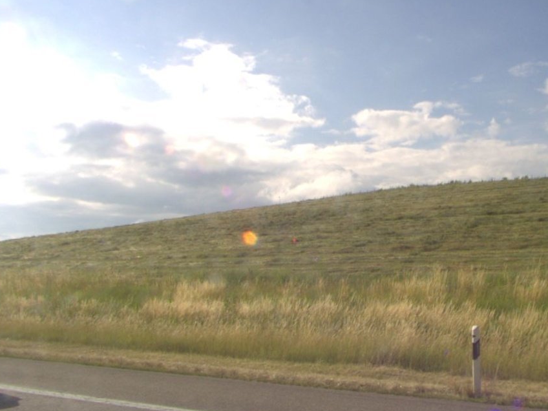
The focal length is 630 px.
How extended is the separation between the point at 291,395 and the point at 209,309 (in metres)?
14.5

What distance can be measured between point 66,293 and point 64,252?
3034 centimetres

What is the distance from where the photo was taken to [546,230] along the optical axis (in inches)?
1502

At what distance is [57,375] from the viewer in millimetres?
12347

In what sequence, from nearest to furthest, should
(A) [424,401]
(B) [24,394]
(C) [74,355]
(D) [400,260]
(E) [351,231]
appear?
(A) [424,401]
(B) [24,394]
(C) [74,355]
(D) [400,260]
(E) [351,231]

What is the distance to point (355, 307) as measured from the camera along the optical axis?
22.8 meters

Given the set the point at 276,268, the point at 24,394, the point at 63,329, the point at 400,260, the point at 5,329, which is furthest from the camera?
the point at 276,268

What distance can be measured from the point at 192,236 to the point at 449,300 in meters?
48.0

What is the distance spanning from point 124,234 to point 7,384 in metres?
69.1

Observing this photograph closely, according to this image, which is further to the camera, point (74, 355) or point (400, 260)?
point (400, 260)

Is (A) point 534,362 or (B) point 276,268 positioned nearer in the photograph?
(A) point 534,362

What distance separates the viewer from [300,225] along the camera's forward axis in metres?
62.4

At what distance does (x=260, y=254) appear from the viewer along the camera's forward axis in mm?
45215

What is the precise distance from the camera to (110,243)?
71.1m

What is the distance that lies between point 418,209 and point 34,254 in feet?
125

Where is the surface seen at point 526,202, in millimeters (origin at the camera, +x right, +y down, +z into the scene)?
(22880, -390, 55441)

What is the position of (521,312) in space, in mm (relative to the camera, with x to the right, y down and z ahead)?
(7786, 3179, 18938)

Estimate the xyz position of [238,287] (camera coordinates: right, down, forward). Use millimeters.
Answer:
(-1651, 3845, 31116)

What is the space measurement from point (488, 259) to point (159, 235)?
45.6 m

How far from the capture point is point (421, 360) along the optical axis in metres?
12.8

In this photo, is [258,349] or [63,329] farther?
[63,329]

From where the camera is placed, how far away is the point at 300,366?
1370 cm

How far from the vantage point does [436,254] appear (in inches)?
1399
